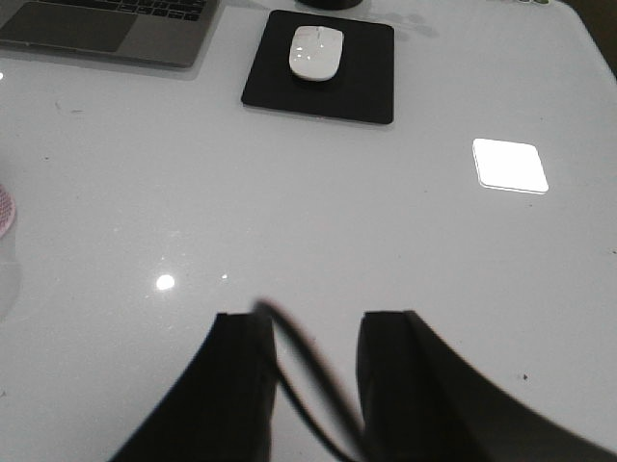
Question: does the spot at pixel x=443, y=84 sit further than 70cm away from the lens
Answer: no

Question: Give the depth of the spot at pixel x=426, y=196 relative to the camera. Round it.
Answer: about 44cm

Question: So how far is the spot at pixel x=517, y=32 from the spot at pixel x=426, y=196? Round it.
Answer: about 37cm

